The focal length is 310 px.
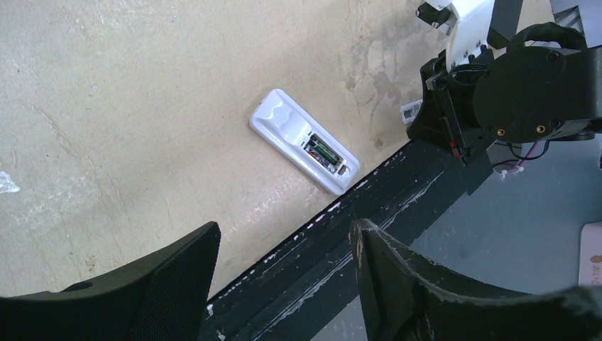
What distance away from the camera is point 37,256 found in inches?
9.37

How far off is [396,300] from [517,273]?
0.55 m

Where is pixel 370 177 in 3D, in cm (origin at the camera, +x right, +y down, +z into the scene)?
(7.9, 0.6, 37.2)

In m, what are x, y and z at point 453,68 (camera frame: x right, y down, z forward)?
(0.131, -0.093, 0.270)

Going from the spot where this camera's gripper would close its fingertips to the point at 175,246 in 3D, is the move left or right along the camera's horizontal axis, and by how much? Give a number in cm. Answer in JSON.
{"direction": "left", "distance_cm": 3.7}

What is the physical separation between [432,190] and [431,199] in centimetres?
1.3

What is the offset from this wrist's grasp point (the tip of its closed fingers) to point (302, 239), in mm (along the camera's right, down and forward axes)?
(5, 48, 188)

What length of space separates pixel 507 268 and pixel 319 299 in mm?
349

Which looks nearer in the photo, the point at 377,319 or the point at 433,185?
the point at 377,319

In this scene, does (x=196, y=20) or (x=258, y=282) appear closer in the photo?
(x=196, y=20)

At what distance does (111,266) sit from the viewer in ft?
0.85

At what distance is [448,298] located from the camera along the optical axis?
0.06 meters

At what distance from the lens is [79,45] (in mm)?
243

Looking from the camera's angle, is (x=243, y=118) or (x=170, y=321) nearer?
(x=170, y=321)

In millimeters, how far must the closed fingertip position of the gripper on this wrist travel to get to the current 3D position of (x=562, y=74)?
164

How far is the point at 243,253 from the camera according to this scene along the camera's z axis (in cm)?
31.1

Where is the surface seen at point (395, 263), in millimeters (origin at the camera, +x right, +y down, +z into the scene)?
(26, 27, 90)

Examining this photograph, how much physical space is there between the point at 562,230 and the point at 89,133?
0.74 metres

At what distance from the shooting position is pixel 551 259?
0.55 metres

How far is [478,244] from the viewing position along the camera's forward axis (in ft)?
1.50

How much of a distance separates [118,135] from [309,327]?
275mm

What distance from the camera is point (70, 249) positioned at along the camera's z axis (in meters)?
0.25

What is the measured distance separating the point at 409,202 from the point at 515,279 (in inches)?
10.99

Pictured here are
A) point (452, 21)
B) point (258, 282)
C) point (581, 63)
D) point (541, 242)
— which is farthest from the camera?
point (541, 242)

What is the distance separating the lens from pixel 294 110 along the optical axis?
0.30 m

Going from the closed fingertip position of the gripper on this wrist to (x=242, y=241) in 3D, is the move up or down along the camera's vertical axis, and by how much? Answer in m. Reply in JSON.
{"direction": "down", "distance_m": 0.045}

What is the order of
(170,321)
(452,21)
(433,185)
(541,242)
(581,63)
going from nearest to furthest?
(170,321), (581,63), (452,21), (433,185), (541,242)
